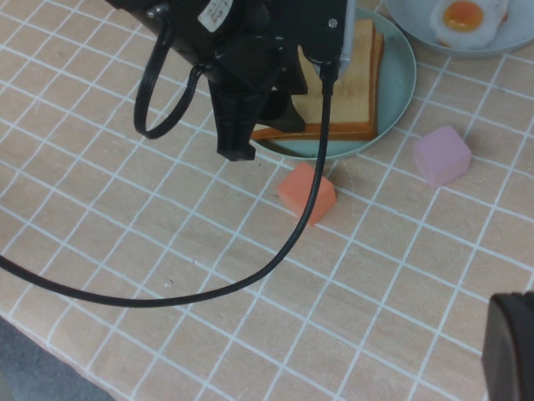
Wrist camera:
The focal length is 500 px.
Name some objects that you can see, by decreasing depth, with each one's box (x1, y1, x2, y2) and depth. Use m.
green plate: [256, 8, 417, 160]; 0.500 m
bread slice: [251, 19, 384, 141]; 0.440 m
orange block: [277, 162, 337, 226]; 0.428 m
purple cube: [413, 126, 472, 189]; 0.422 m

